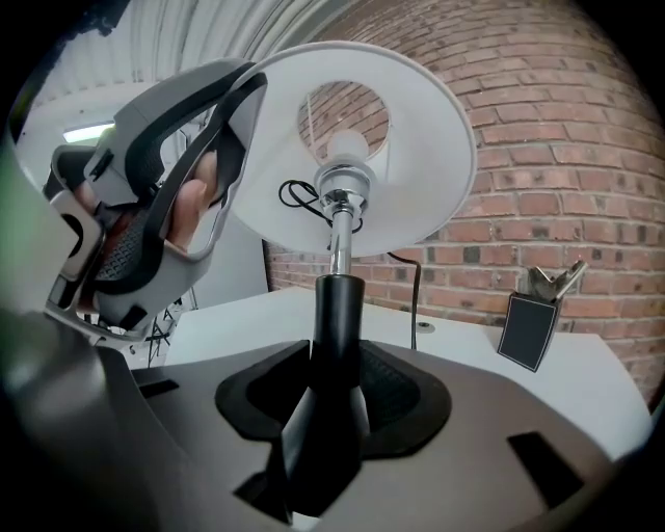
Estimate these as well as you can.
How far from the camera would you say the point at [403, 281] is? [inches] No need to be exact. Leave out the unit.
18
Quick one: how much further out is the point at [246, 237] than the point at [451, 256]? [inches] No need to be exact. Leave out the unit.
25
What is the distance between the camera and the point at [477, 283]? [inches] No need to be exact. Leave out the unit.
12
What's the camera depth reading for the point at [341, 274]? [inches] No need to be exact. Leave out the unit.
4
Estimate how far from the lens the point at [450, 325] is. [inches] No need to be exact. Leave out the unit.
13
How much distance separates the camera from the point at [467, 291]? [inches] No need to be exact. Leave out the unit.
13
